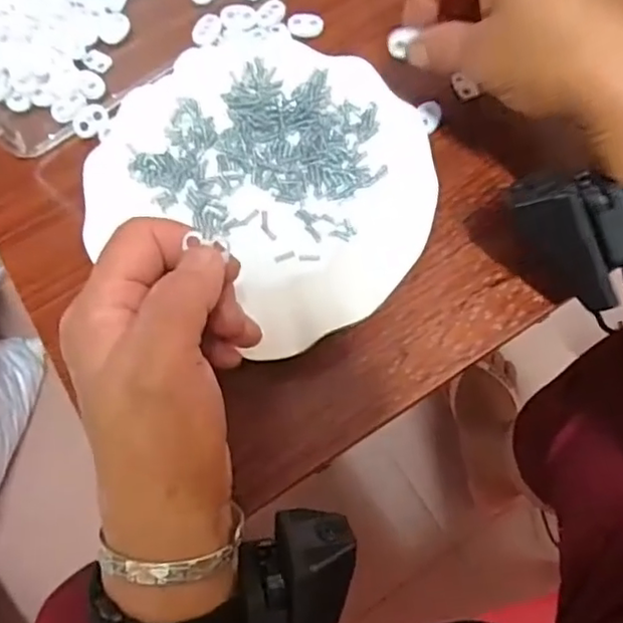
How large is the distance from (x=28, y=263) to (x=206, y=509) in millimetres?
208

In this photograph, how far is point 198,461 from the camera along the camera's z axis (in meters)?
0.207

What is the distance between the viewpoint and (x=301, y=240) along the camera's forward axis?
0.339 meters

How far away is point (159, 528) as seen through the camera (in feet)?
0.689

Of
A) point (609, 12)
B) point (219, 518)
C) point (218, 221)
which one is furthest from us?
point (218, 221)

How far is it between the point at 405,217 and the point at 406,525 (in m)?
0.593

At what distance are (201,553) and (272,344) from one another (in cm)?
10.5

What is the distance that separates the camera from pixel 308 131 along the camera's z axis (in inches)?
14.00

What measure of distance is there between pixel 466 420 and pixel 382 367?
50.4 centimetres

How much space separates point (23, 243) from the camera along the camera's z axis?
357mm

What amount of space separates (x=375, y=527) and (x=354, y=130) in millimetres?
613

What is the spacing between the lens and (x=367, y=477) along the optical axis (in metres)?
0.828

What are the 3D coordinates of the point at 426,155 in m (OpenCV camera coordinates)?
(0.062, -0.084, 0.333)

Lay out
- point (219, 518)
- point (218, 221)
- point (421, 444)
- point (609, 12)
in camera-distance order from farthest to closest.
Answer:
point (421, 444)
point (218, 221)
point (609, 12)
point (219, 518)

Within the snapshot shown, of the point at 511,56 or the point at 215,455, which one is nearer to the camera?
the point at 215,455

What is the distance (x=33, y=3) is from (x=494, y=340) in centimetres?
34.3

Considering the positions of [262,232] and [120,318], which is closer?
[120,318]

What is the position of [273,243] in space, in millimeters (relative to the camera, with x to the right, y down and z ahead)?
(-21, -37, 339)

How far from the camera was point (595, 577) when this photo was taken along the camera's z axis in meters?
0.365

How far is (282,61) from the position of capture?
0.362 metres

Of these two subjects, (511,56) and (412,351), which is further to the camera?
(412,351)

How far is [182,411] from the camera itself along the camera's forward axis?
0.199 m

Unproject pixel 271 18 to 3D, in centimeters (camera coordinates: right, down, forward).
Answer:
(-2.5, -18.6, 39.4)
